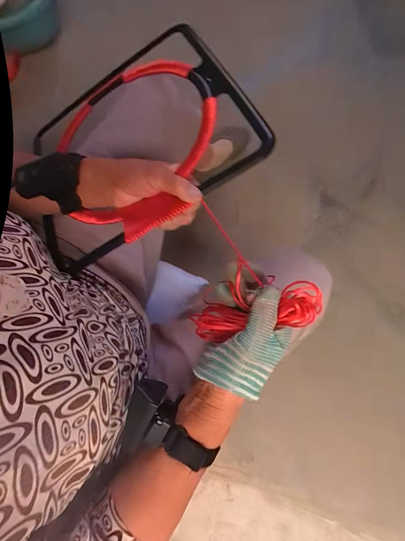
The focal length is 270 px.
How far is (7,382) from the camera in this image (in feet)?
0.61

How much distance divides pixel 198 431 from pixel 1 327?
19.5cm

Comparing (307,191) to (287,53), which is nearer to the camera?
(287,53)

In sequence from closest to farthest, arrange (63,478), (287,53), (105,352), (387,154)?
(63,478) < (105,352) < (287,53) < (387,154)

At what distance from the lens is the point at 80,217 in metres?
0.38

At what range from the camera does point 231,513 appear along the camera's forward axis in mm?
801

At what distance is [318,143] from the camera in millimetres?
772

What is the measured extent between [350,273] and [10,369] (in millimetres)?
1082

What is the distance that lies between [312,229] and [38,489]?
3.311 ft

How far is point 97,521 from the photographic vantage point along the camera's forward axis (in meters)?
0.26

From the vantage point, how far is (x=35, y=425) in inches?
7.50

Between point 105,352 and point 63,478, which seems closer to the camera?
point 63,478

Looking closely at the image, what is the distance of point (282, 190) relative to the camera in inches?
37.82

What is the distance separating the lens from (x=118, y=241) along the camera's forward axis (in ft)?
1.16

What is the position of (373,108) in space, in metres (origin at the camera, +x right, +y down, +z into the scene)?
(0.384, -0.364, 0.618)

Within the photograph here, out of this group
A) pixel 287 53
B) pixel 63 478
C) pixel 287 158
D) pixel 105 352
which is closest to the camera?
pixel 63 478

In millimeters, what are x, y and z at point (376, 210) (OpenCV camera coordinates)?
(563, -193, 891)

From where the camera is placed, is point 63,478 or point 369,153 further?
point 369,153

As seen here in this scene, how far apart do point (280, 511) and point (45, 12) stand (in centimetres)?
174.9

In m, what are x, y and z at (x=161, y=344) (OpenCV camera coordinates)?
(-0.058, 0.105, 0.390)

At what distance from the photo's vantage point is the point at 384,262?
0.98 metres

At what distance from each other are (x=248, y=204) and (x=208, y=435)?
35.25 inches

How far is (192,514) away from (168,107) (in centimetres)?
106.4
